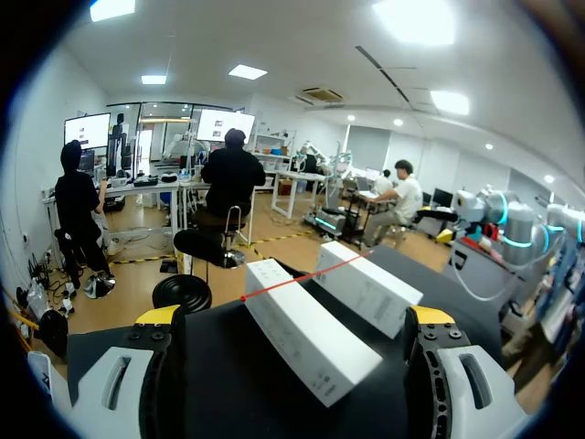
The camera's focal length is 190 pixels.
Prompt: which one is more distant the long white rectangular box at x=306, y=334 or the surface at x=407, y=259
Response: The surface at x=407, y=259.

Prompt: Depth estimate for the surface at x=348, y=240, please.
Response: 9.2 ft.

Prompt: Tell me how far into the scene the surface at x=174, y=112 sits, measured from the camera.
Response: 12.9 ft.

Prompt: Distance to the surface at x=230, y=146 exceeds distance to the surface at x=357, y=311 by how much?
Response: 3.3 ft.

